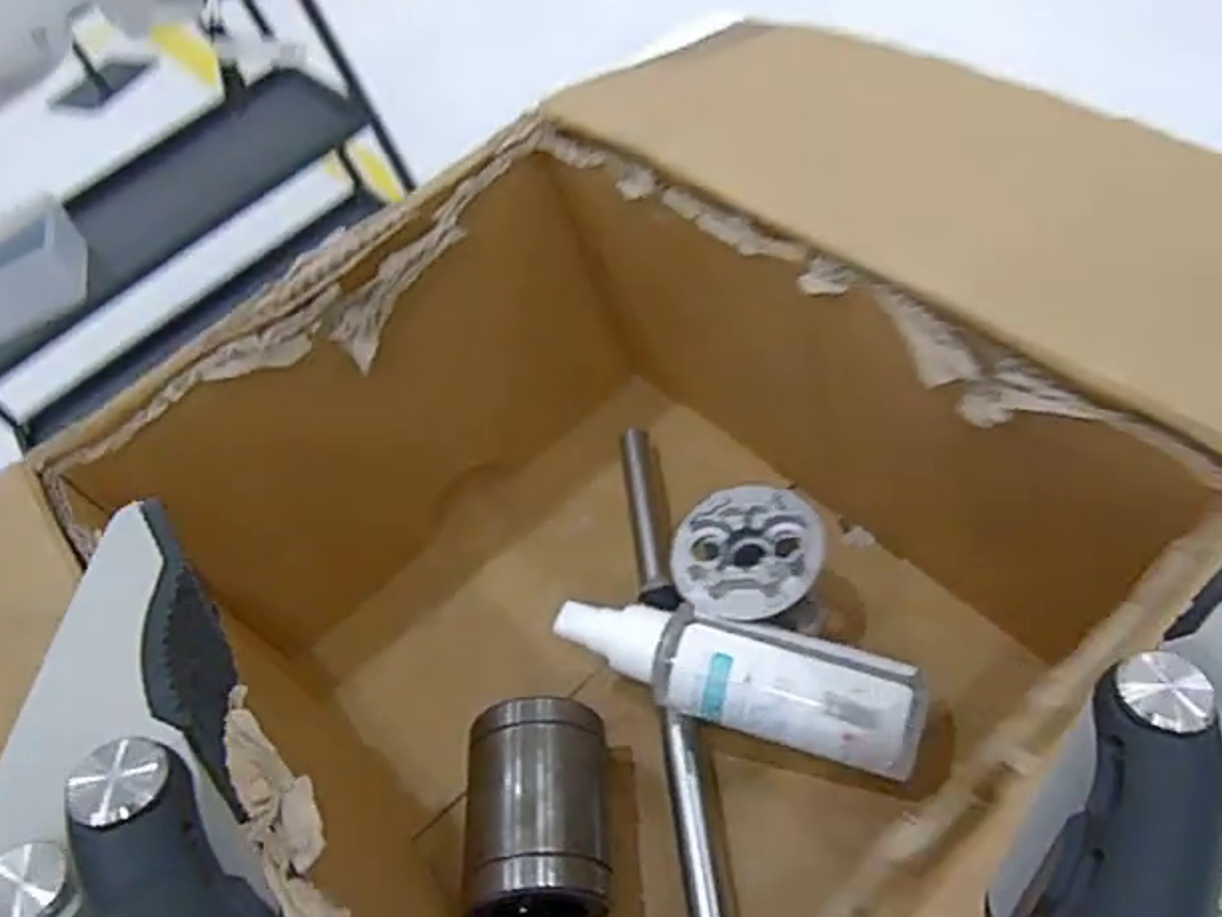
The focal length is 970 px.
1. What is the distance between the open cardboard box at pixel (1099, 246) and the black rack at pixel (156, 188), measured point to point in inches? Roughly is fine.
58 inches
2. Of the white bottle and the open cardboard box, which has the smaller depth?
the open cardboard box
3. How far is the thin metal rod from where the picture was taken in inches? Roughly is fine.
13 inches
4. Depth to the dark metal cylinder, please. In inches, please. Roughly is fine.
13 inches
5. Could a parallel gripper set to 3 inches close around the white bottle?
yep
